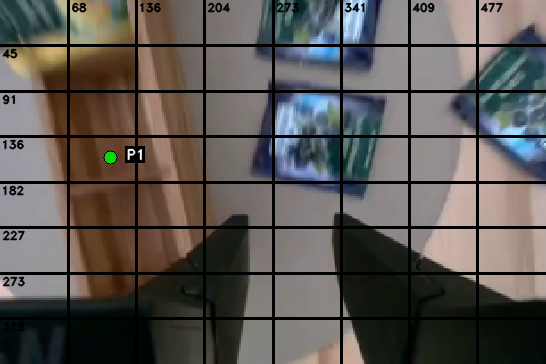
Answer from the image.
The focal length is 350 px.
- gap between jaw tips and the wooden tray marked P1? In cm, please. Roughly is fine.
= 18
